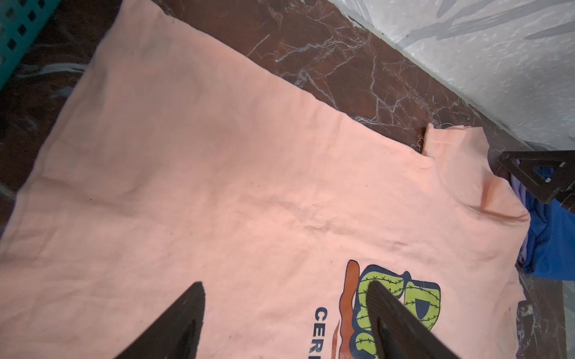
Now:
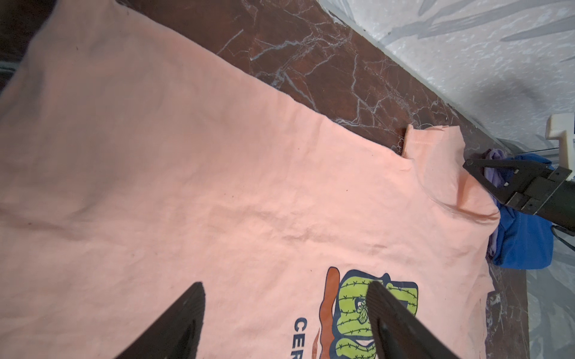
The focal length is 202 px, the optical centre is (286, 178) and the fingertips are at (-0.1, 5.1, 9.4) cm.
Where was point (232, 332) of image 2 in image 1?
[257, 314]
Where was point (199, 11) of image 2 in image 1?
[231, 19]
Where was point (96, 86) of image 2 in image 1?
[146, 84]
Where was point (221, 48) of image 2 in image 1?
[250, 51]
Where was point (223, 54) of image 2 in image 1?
[252, 57]
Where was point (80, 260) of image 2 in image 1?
[129, 234]
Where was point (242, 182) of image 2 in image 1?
[267, 173]
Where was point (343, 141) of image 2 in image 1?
[362, 138]
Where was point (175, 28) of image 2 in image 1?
[211, 34]
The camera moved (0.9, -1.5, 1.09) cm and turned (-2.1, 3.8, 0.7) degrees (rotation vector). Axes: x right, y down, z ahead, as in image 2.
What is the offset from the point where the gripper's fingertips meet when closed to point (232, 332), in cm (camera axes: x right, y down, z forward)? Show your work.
Same point in image 1: (257, 314)
Lens distortion: small
With the camera's turn undone = (257, 314) rotated by (2.1, -3.8, -0.7) degrees = (246, 305)
Shift in y = 305 - 332 = -27 px
Pixels from centre = 305 - 178 = 127 px
Depth = (focal length × move down - pixels from centre × move ahead) / shift = (202 × (-1.5) - 127 × 1.09) / (-27) = (-303 - 138.43) / (-27) = -441.43 / (-27) = 16.3 cm
Right of the camera ≈ -4.3 cm
Down from the camera ≈ 11.6 cm
Offset = (right, down, depth) - fingertips = (-4.3, 11.6, 16.3) - (-0.1, 5.1, 9.4) = (-4.2, 6.5, 6.9) cm
If I closed now, would that point be between the fingertips? no
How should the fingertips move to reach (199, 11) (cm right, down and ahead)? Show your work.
Same point in image 1: (231, 19)
Lens distortion: small, but non-square pixels can throw off triangulation
Depth by eye ≈ 18.1 cm
Right of the camera ≈ -7.9 cm
Down from the camera ≈ -14.1 cm
Offset = (right, down, depth) - fingertips = (-7.9, -14.1, 18.1) - (-0.1, 5.1, 9.4) = (-7.8, -19.2, 8.7) cm
If I closed now, would that point be between the fingertips? no
